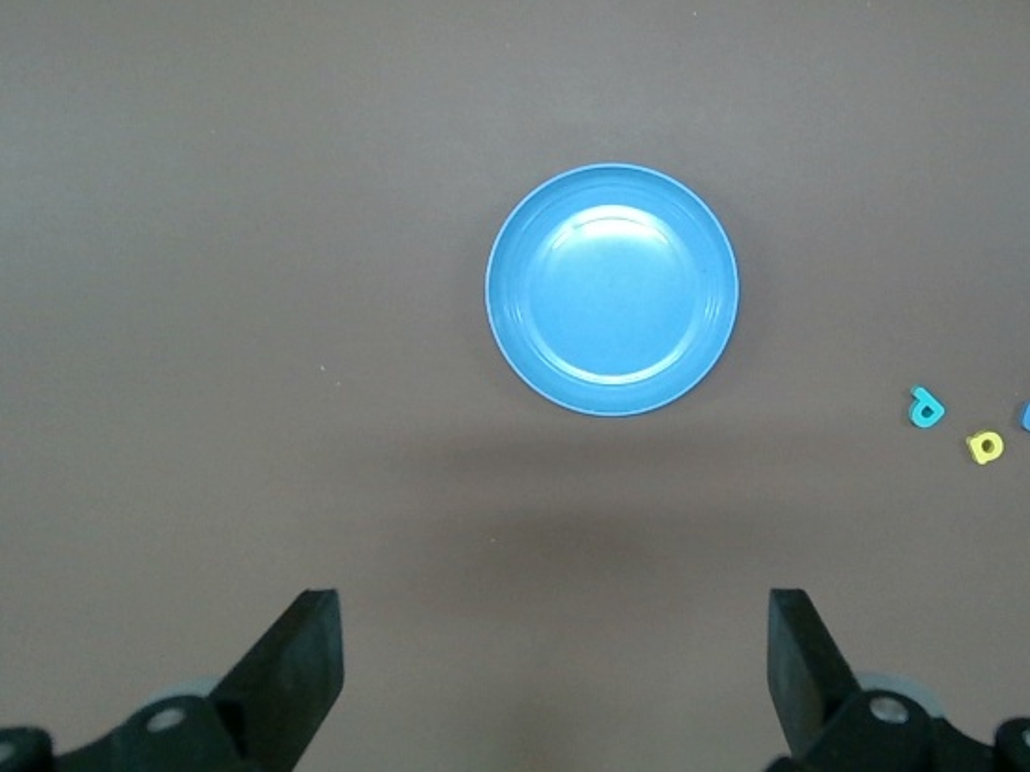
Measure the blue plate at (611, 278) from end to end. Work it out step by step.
Actual span ≈ 19.5 cm
Endpoints: (487, 289), (737, 289)
Span in pixels = 737 - 487 = 250 px
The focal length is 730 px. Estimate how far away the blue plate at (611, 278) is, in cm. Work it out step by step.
Distance from the camera = focal length × actual span / span in pixels = 730 × 19.5 / 250 = 56.9 cm
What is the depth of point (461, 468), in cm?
60.4
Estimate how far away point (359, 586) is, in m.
0.614
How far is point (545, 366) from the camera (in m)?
0.580
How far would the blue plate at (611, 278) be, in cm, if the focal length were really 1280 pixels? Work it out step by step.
Distance from the camera = focal length × actual span / span in pixels = 1280 × 19.5 / 250 = 99.8 cm
